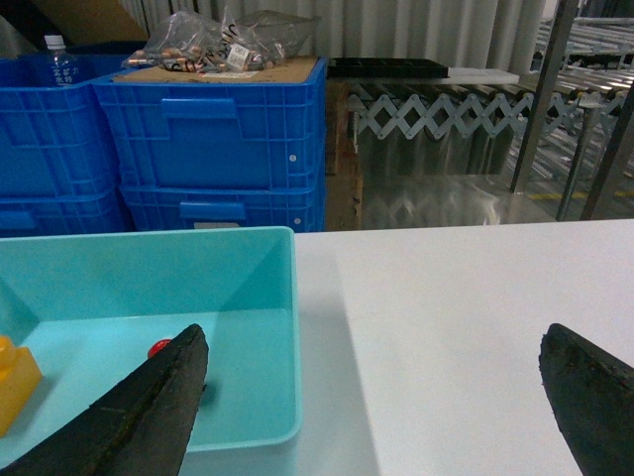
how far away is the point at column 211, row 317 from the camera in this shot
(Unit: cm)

It's about 42.3 centimetres away.

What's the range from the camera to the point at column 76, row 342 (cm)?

About 39.5 centimetres from the camera.

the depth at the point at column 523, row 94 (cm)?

Close to 145.7 centimetres.

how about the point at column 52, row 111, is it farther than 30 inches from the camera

No

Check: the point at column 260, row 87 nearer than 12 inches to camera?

No

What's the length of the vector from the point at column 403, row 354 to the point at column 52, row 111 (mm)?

Roughly 548 millimetres in a straight line.

